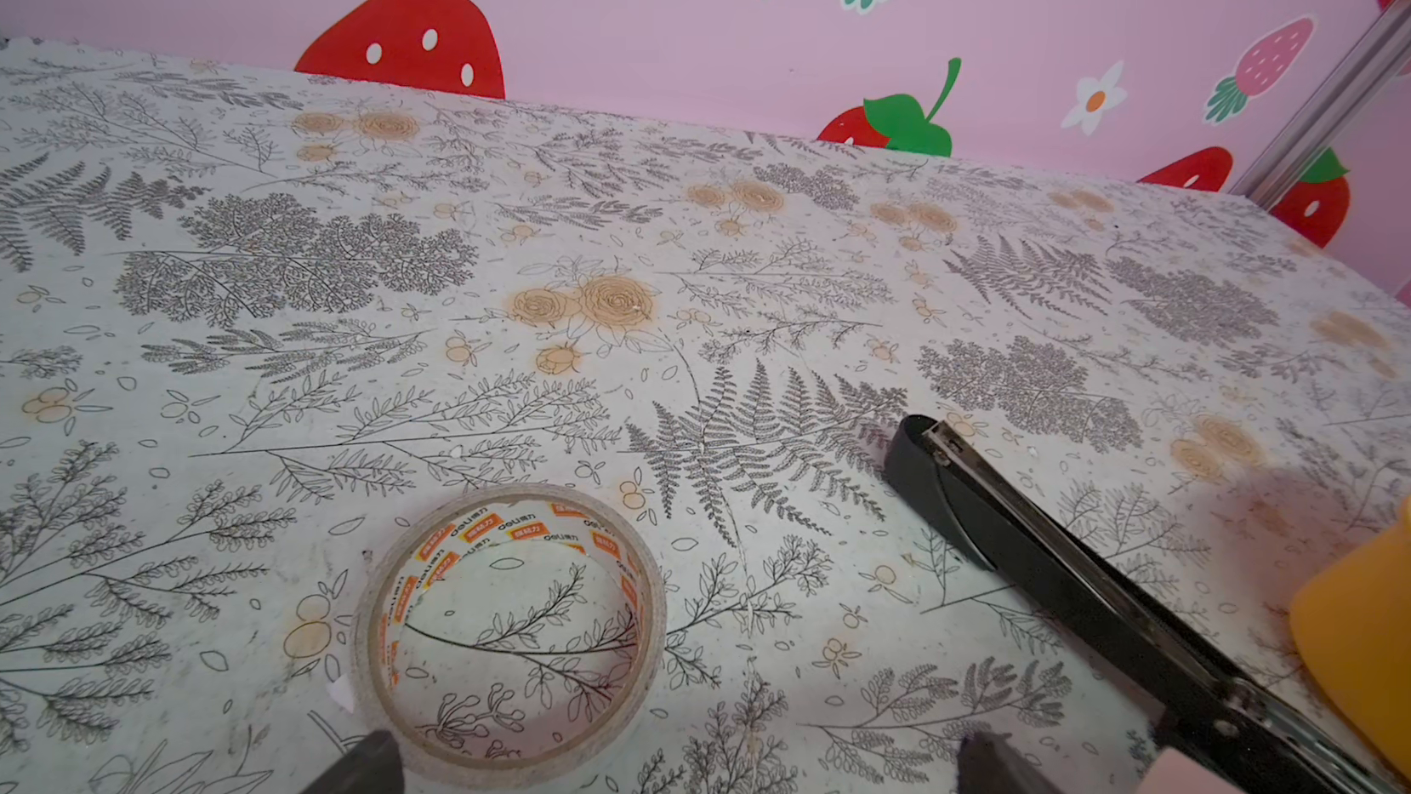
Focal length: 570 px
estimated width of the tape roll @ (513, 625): 3 inches
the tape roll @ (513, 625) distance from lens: 8 inches
